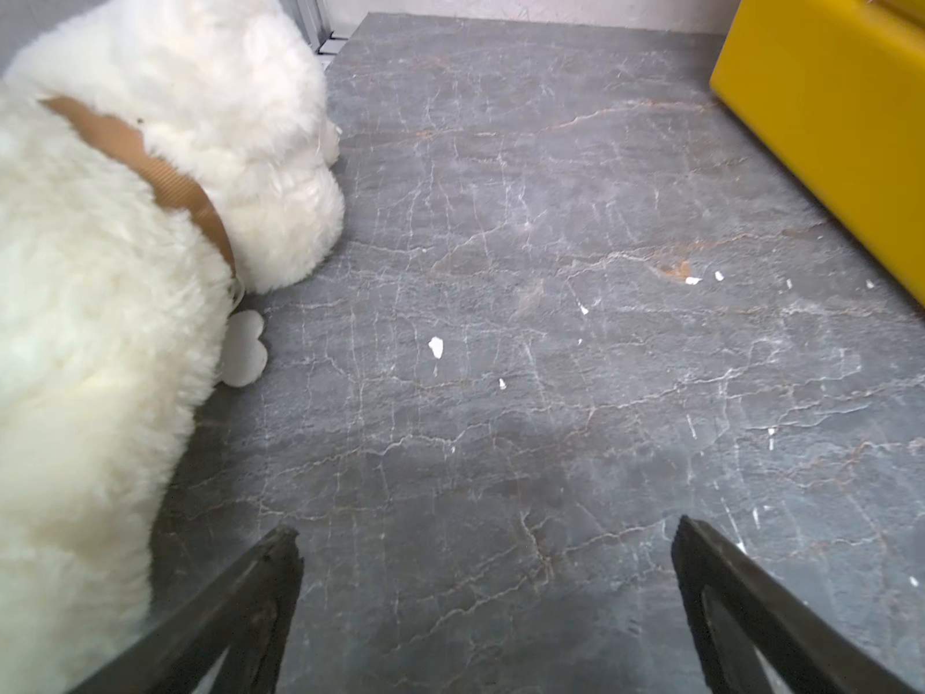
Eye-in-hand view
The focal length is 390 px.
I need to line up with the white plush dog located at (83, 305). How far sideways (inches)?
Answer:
left by 4.2 inches
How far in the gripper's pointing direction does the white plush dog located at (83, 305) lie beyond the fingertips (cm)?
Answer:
about 3.1 centimeters
